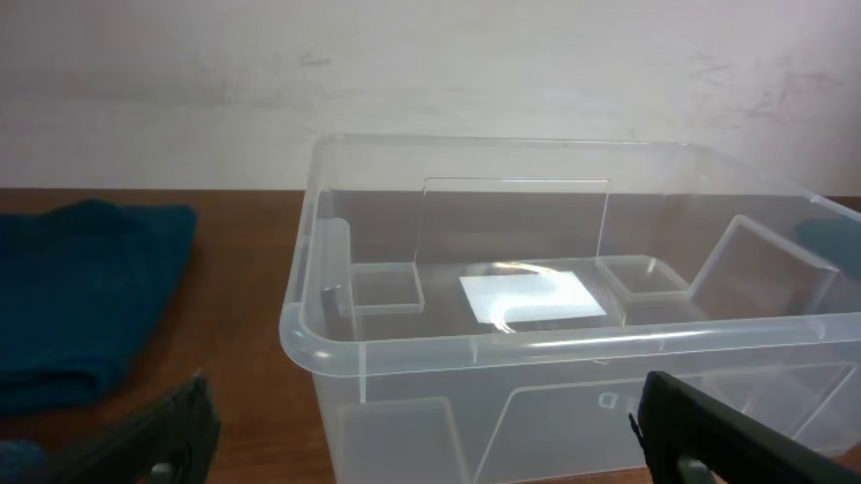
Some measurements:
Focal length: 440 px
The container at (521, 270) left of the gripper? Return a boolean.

false

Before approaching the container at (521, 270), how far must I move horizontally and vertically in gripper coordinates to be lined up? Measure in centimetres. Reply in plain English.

It's 9.3 centimetres right and 15.4 centimetres down in the gripper's frame.

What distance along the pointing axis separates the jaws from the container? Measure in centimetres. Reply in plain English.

32.6 centimetres.

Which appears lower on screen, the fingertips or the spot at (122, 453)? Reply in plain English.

The spot at (122, 453) is lower in the image.

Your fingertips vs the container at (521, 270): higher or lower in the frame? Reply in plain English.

In the frame, the fingertips appear lower than the container at (521, 270).

